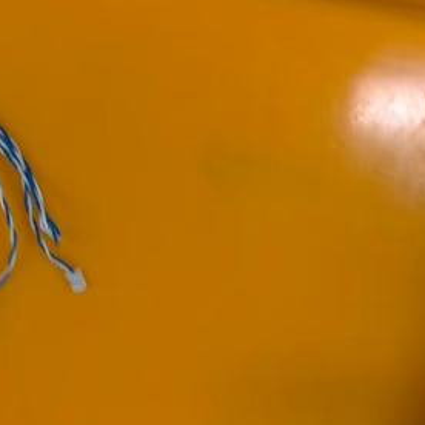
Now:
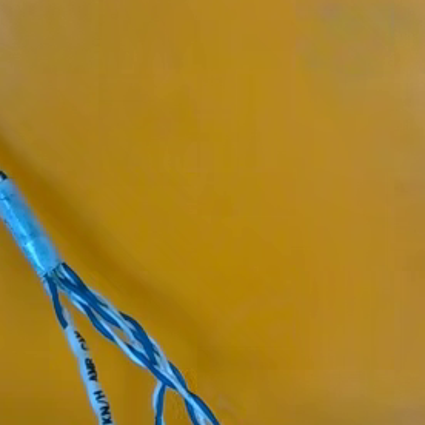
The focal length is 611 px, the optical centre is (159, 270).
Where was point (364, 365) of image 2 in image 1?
[216, 340]
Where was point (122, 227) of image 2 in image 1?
[92, 250]
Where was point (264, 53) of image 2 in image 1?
[179, 168]
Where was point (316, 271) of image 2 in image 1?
[195, 285]
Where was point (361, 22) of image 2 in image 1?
[229, 159]
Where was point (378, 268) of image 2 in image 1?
[228, 286]
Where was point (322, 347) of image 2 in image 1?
[195, 327]
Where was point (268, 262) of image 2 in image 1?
[170, 277]
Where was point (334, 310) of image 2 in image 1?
[203, 307]
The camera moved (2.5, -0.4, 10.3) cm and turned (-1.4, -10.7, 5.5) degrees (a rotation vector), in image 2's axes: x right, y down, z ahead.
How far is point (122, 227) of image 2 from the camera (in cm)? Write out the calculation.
In image 1: (92, 250)
Lens distortion: small
Without the rotation = (92, 250) rotated by (1.4, 10.7, -5.5) degrees = (204, 236)
Shift in x = 204 - 122 = 82 px
Pixels from centre = 204 - 159 = 45 px
Depth = (focal length × move right - pixels from centre × move ahead) / shift = (611 × 2.5 - 45 × 10.3) / 82 = (1527.5 - 463.5) / 82 = 1064 / 82 = 13.0 cm
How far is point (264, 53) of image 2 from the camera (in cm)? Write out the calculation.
In image 1: (179, 168)
Lens distortion: small
Without the rotation = (179, 168) rotated by (1.4, 10.7, -5.5) degrees = (284, 143)
Shift in y = 143 - 53 = 90 px
Pixels from centre = 143 - 270 = -127 px
Depth = (focal length × move down - pixels from centre × move ahead) / shift = (611 × (-0.4) - (-127) × 10.3) / 90 = (-244.4 - (-1308.1)) / 90 = 1063.7 / 90 = 11.8 cm
